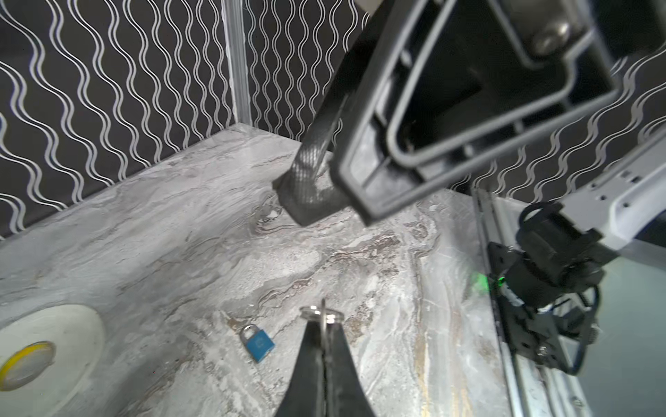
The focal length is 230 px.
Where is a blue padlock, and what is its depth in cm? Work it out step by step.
Position in the image: (260, 345)
Opposite edges: (244, 327), (266, 354)
Span in the image = sqrt((266 - 244)^2 + (354 - 327)^2) = 35 px
True span: about 4.3 cm
Depth = focal length * true span / span in the image = 230 * 4.3 / 35 = 28.3 cm
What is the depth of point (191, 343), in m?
0.28
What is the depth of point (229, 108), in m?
0.74
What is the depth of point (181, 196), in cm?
46.6
